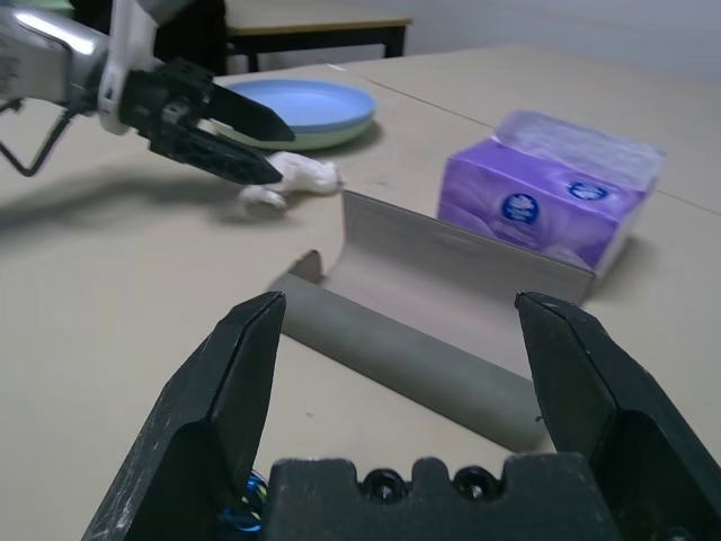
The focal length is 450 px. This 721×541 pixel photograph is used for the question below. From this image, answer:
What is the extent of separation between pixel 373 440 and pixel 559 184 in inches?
7.74

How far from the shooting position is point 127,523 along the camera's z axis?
0.197 feet

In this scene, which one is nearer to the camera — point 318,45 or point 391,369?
point 391,369

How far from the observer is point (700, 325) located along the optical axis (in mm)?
275

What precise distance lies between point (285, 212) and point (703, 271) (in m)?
0.32

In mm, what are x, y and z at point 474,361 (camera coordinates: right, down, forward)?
(55, 41, 203)

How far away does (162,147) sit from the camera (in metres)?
0.31

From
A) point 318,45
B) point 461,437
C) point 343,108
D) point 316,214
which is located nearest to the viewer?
point 461,437

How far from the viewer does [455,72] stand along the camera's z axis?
828 millimetres

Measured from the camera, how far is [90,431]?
0.19m

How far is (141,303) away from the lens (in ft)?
0.85

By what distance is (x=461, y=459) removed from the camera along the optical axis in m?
0.19

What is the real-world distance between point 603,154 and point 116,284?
323 mm

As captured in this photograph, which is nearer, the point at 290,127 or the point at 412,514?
the point at 412,514

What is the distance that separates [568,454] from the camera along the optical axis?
0.211 feet

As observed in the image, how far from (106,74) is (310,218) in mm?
169

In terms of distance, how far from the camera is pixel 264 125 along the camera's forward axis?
37.5cm

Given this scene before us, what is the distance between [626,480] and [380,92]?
68.0 centimetres

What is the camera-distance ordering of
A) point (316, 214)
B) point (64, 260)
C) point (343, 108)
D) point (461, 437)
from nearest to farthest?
point (461, 437) → point (64, 260) → point (316, 214) → point (343, 108)

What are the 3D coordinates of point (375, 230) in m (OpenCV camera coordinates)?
(0.013, -0.026, 0.282)

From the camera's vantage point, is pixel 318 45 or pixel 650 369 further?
pixel 318 45

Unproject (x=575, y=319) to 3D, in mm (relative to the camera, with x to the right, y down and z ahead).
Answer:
(50, 11, 101)

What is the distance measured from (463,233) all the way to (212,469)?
199mm
